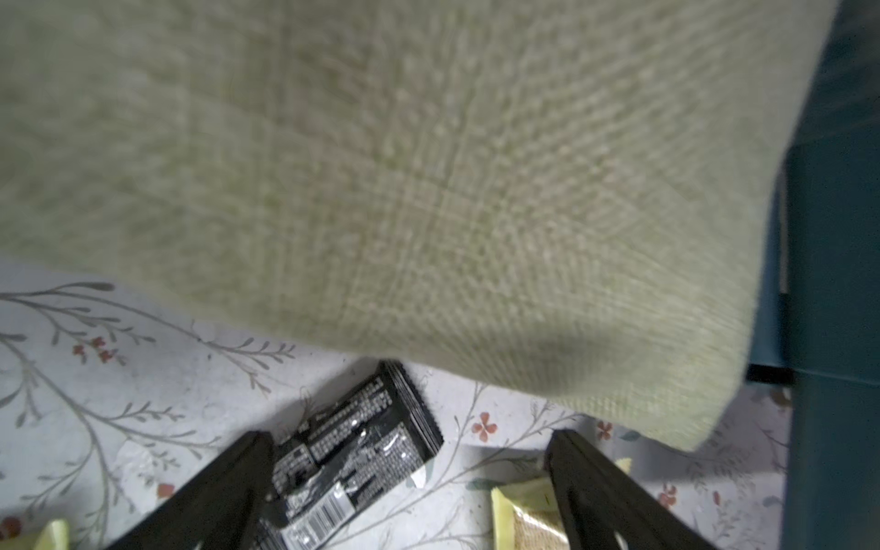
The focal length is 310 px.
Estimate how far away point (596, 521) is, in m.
0.079
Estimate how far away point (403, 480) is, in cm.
13.7
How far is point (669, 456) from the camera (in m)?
0.201
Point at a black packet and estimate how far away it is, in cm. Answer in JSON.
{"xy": [362, 443], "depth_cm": 13.0}
